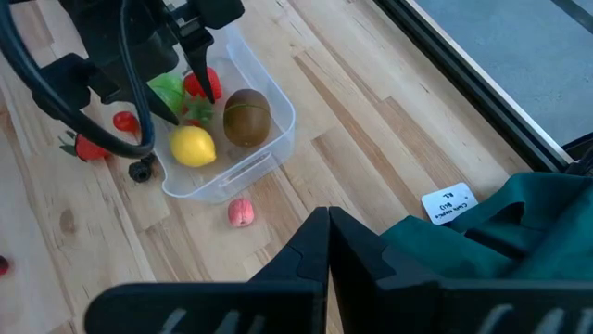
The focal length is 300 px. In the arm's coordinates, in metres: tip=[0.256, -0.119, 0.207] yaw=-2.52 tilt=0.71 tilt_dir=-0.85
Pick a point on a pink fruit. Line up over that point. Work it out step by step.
Pink fruit: at (242, 212)
Where the gripper would land: (329, 258)
Error right in the picture ~ -0.092 m
Error up in the picture ~ 0.046 m
Picture right, in the arm's axes = (cos(yaw), sin(yaw)) = (cos(-2.52), sin(-2.52)) = (-0.813, -0.582)
Picture up, in the arm's axes = (-sin(yaw), cos(yaw)) = (0.582, -0.813)
Move = error right * picture right + error up * picture up = -0.092 * (-0.813, -0.582) + 0.046 * (0.582, -0.813) = (0.102, 0.016) m
New position = tip + move = (0.256, -0.119) + (0.102, 0.016) = (0.358, -0.103) m
Length of the move = sqrt(0.102**2 + 0.016**2) = 0.103 m
Lined up already (within 0.02 m)? 0.103 >= 0.02, so no
